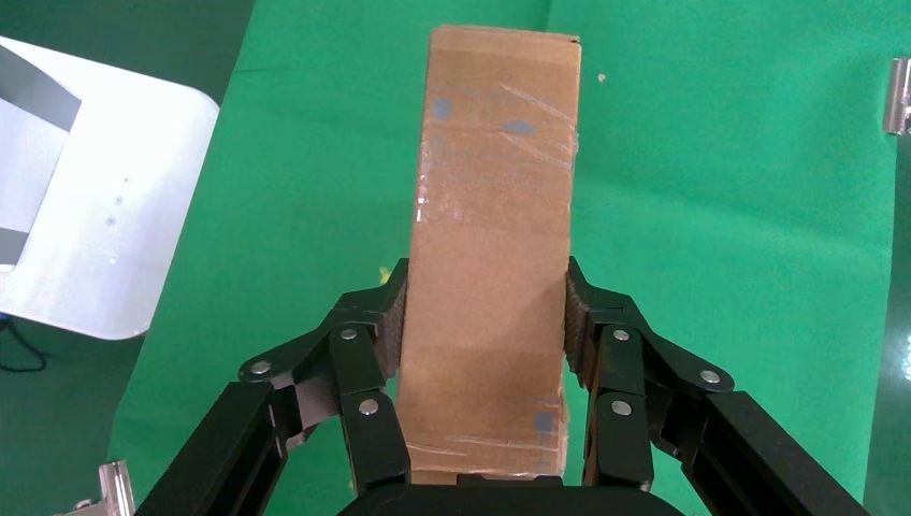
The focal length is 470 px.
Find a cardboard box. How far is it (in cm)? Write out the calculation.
Location: (482, 409)
Opposite edges: (410, 253), (567, 259)
Size in the image = √((567 − 410)² + (259 − 253)²) = 157 px
Physical size ≈ 4.9 cm
Distance = focal length × physical size / size in the image = 470 × 4.9 / 157 = 14.7 cm
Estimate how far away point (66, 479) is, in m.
0.380
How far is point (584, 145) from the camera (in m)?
0.390
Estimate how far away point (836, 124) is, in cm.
38.3
